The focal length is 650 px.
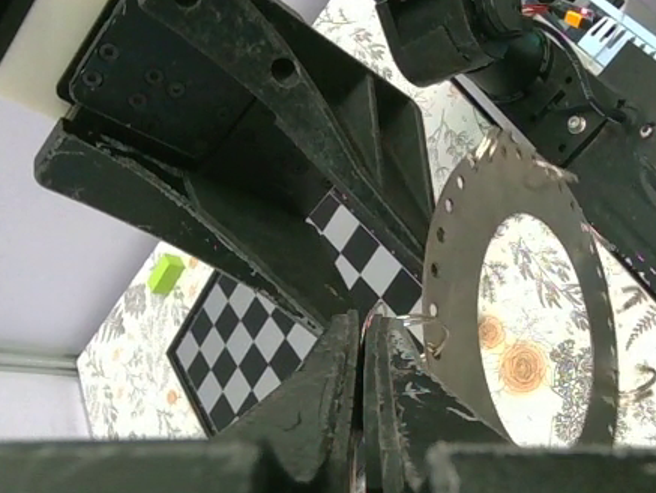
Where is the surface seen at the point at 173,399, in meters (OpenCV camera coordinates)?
(-0.191, 0.190, 0.821)

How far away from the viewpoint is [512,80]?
507 mm

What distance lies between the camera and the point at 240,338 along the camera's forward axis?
0.71 metres

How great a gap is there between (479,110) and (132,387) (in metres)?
0.60

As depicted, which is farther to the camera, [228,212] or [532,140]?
[532,140]

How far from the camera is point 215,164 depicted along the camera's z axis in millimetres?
233

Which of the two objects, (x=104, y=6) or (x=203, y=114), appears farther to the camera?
(x=203, y=114)

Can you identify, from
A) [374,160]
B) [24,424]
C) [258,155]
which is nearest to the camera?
[374,160]

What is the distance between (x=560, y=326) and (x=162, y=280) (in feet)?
1.84

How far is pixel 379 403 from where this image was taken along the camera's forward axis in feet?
0.31

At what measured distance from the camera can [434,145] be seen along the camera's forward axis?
0.60 meters

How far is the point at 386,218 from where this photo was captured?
190 mm

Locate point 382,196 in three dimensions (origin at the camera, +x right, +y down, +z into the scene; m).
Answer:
(0.017, -0.015, 0.195)

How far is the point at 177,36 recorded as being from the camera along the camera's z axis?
20.0cm

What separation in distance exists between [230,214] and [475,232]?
0.08m

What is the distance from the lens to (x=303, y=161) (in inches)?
9.54

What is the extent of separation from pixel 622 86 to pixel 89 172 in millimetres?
414

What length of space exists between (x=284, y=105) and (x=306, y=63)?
2.6cm

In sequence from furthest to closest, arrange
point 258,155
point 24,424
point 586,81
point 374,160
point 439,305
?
point 24,424, point 586,81, point 258,155, point 374,160, point 439,305

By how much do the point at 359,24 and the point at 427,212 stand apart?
0.56 m

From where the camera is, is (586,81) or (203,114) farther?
(586,81)

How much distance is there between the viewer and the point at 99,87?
20.2 cm

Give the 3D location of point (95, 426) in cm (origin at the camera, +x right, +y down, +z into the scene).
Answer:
(-33.0, 25.6, 94.7)
